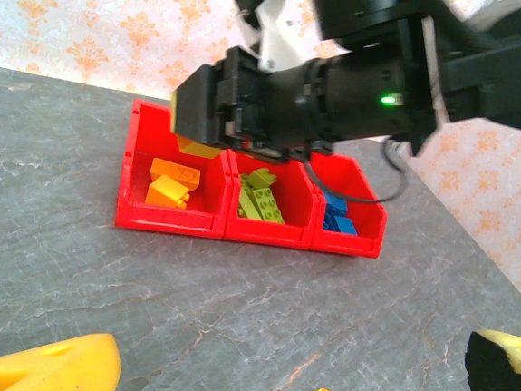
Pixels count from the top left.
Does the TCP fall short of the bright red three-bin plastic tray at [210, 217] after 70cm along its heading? No.
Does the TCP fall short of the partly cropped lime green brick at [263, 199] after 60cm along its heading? No.
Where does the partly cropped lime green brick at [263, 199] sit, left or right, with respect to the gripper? left
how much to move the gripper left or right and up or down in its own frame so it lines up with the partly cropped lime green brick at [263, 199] Left: 3.8cm, down: 12.0cm.
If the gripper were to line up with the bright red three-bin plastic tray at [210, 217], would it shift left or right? left
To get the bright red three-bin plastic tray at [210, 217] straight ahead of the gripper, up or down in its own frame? Down.
